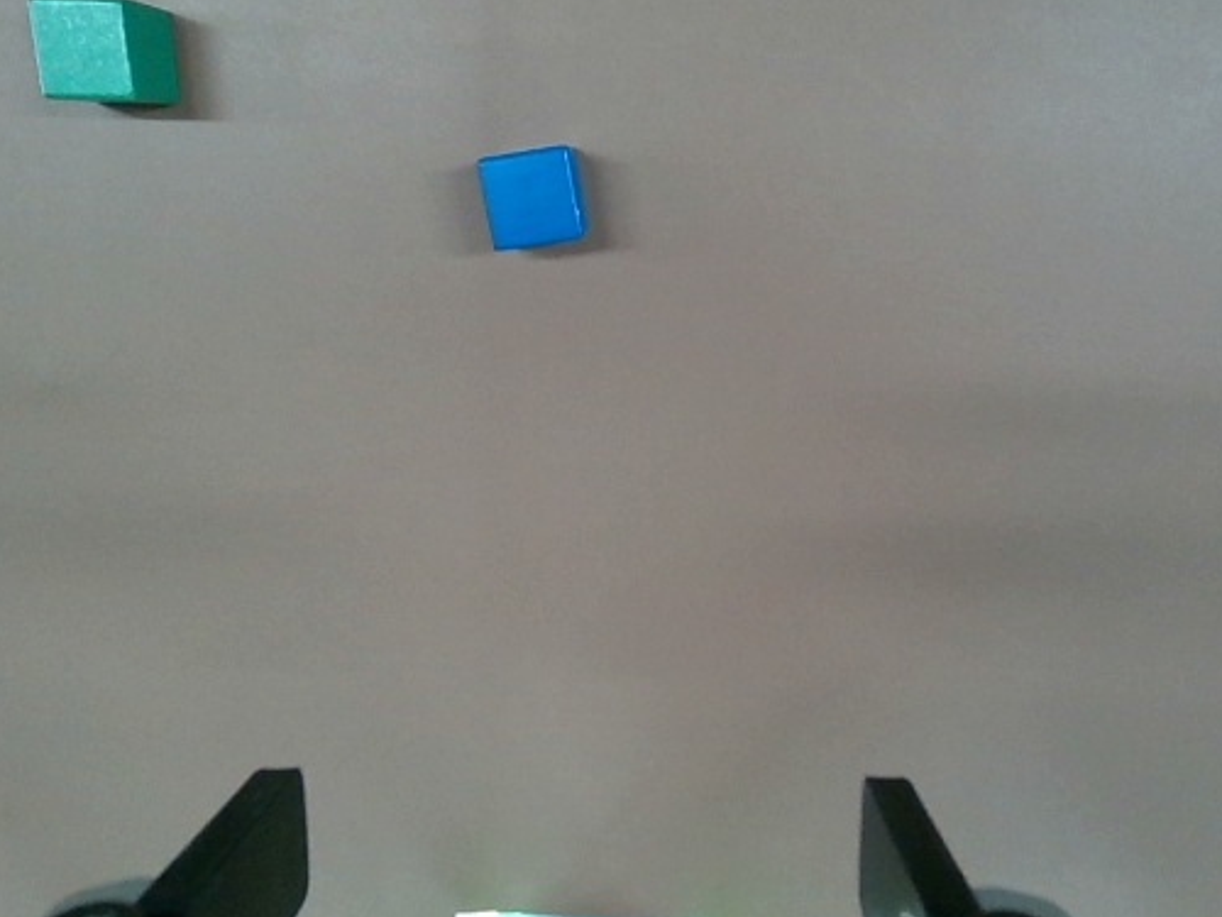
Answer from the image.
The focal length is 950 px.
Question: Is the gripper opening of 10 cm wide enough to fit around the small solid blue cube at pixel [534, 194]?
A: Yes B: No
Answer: A

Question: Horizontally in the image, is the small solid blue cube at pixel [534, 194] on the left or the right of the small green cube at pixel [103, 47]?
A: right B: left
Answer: A

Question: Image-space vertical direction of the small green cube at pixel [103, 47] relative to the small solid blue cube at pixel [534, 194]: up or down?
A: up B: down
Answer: A

